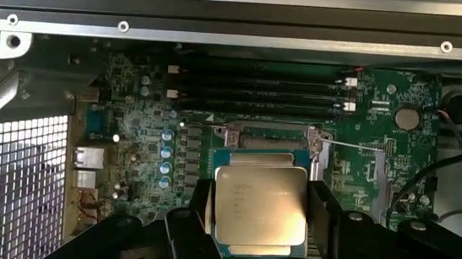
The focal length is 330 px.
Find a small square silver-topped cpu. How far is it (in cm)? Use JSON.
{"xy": [261, 202], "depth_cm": 13.8}
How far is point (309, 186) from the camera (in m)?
0.140
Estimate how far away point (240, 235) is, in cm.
13.7
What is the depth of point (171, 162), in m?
0.297
